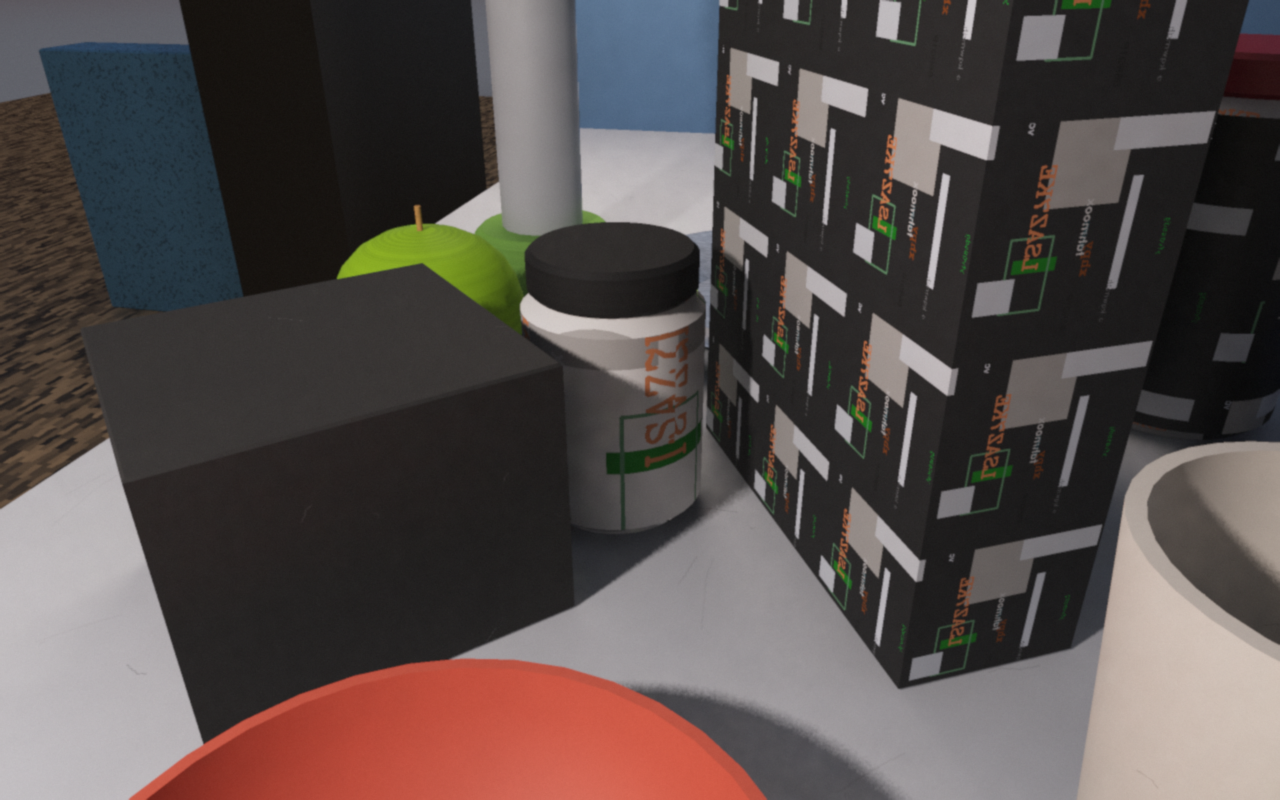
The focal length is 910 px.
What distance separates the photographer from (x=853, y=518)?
26.4 cm

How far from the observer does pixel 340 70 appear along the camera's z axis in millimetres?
1619

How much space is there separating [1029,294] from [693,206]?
50.8 cm

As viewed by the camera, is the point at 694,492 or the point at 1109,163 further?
the point at 694,492

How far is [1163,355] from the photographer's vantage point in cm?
36.0

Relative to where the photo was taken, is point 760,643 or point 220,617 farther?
point 760,643

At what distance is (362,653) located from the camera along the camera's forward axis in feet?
0.807

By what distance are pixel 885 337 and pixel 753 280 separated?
8.7 cm

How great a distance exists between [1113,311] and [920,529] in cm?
6.9

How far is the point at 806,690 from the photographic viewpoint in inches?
9.95

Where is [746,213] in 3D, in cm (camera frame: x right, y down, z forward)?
(3.6, -6.4, 31.1)

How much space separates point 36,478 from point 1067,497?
1.672 m

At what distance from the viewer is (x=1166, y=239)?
20.8cm

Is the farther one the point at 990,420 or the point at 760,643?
the point at 760,643

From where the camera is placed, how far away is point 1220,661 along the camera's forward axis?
11.5 centimetres

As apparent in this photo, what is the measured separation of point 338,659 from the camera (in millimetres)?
243

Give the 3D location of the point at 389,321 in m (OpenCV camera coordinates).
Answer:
(-0.075, -0.023, 0.272)
